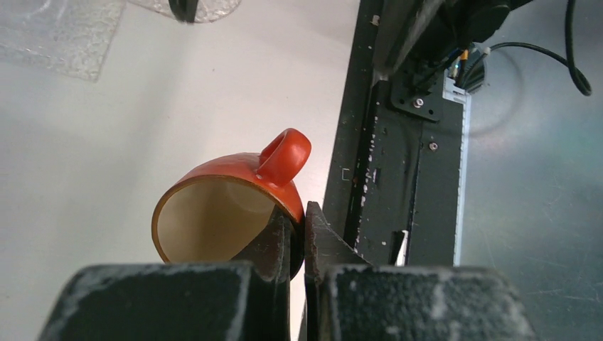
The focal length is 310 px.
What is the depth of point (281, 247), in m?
0.089
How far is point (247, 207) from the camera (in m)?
0.161
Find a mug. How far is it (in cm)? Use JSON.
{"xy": [214, 209], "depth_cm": 15.2}
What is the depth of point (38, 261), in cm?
23.4
